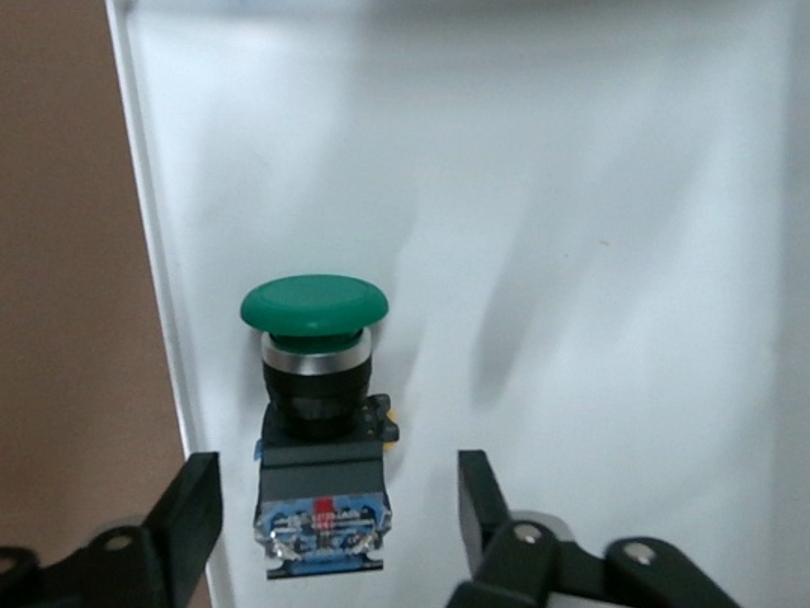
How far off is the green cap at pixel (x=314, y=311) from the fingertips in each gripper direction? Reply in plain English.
Move the gripper 0.3 inches left, 1.6 inches up and 1.0 inches forward.

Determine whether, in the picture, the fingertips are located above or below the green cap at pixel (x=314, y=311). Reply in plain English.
The fingertips appear below the green cap at pixel (x=314, y=311) in the picture.

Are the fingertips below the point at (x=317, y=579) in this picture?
No.

